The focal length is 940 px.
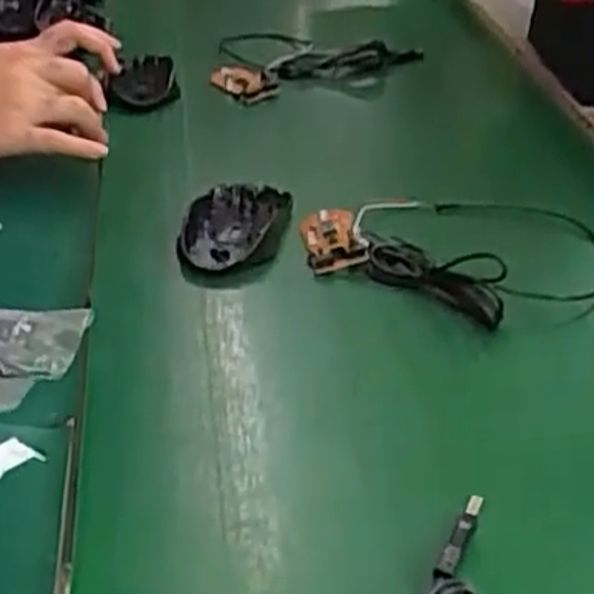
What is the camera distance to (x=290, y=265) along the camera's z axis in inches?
25.09

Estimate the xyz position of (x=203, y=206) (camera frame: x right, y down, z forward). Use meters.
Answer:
(-0.069, -0.066, 0.697)

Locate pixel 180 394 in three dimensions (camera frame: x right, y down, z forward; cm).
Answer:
(-6.6, 5.5, 52.7)

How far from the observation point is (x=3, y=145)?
69.0cm

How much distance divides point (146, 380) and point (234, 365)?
0.054 metres

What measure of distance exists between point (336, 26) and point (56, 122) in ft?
1.660

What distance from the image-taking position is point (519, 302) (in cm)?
59.0

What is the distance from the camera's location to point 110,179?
752mm

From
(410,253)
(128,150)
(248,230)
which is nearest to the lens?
(410,253)

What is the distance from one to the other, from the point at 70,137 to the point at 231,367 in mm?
248

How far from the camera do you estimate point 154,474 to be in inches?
20.51

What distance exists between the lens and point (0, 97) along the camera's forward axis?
68.4 centimetres

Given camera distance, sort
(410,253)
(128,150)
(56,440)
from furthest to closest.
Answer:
(128,150)
(410,253)
(56,440)

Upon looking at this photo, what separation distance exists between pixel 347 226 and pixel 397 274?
0.207 feet

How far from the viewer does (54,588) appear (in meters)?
0.388

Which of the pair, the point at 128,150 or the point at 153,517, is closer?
the point at 153,517

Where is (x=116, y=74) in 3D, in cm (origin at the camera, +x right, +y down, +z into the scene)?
(-17.0, -20.8, 88.5)

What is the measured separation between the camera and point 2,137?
0.690m

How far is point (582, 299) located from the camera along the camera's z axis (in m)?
0.587

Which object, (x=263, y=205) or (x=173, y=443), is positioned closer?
(x=173, y=443)

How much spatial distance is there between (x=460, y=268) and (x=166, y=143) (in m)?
0.324

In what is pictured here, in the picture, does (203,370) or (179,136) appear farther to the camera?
(179,136)
